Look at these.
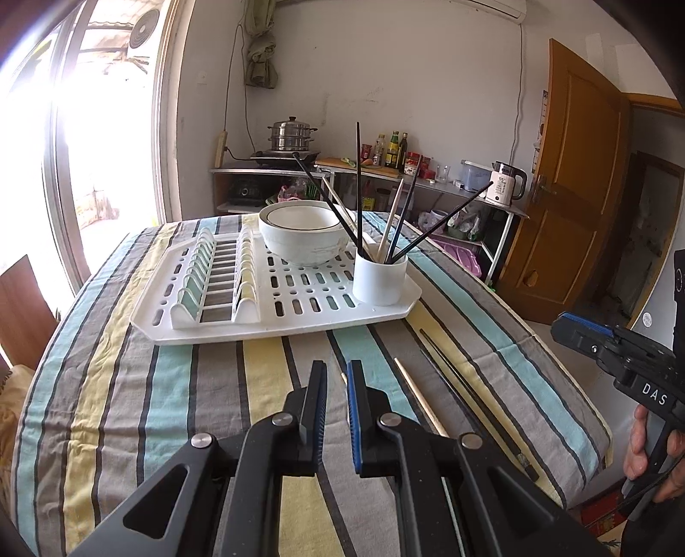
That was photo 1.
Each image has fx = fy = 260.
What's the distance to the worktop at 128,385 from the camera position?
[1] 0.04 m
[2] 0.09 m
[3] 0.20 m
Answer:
[3]
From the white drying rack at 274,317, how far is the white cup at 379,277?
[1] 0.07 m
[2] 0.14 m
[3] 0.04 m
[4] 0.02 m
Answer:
[2]
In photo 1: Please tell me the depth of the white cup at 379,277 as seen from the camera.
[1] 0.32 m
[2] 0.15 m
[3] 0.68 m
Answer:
[1]
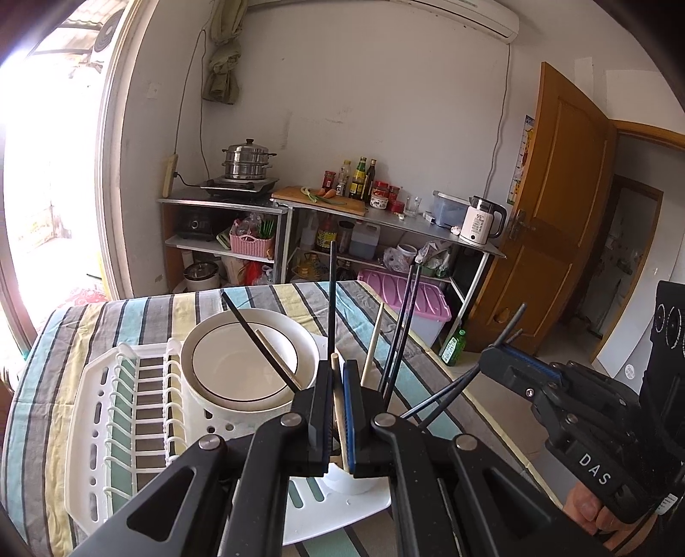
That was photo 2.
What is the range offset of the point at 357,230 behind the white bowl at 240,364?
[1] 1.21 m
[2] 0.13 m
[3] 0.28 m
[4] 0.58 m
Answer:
[1]
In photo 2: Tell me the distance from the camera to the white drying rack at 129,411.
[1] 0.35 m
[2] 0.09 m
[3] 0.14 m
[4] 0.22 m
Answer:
[4]
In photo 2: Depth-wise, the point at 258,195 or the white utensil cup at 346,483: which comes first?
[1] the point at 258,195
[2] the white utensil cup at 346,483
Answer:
[2]
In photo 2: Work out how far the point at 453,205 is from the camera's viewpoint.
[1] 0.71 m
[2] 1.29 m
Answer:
[2]
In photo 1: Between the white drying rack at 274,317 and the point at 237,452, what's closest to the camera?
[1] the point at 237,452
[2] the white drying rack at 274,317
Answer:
[1]
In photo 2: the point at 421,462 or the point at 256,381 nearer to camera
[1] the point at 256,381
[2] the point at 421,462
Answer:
[2]
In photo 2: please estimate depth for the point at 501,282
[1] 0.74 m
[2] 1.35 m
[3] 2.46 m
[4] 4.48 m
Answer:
[2]
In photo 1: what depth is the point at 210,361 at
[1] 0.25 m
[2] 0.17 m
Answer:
[1]
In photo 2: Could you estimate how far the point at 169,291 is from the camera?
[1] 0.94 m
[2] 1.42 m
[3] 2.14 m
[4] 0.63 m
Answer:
[2]
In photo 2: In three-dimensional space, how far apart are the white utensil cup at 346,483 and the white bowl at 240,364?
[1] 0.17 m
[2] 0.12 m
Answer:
[1]
